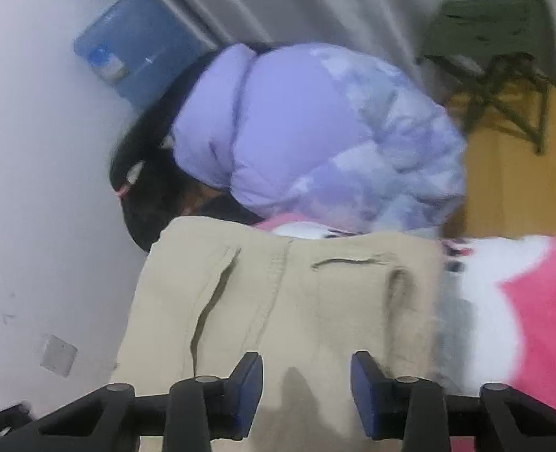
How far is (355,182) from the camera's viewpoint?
21.27 inches

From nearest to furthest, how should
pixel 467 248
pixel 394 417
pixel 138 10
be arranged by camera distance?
1. pixel 394 417
2. pixel 467 248
3. pixel 138 10

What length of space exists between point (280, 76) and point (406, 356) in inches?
20.14

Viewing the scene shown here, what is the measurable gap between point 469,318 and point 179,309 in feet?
0.610

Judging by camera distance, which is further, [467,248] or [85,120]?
[85,120]

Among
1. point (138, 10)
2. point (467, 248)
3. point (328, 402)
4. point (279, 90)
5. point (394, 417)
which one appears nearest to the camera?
point (394, 417)

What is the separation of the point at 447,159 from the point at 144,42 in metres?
0.763

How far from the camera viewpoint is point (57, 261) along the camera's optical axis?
91.2cm

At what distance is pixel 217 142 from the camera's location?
591mm

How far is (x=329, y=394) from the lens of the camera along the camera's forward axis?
17.5 cm

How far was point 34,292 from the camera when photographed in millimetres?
851

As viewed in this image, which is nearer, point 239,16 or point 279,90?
point 279,90

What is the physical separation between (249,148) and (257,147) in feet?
0.038

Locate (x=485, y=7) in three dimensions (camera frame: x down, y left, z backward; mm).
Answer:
(-542, -480, -793)

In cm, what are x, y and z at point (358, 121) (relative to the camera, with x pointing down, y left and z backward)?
(-14.7, -10.9, -55.1)

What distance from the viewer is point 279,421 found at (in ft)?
0.595

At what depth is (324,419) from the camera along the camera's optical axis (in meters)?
0.170

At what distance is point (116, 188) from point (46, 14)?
68.2cm

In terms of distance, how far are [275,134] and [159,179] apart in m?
0.220

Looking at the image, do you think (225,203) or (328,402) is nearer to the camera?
(328,402)

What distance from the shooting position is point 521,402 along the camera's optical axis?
2.80 inches

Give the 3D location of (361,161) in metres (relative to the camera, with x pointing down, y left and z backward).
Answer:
(-0.089, -0.111, -0.543)

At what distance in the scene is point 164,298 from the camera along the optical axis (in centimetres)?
27.5
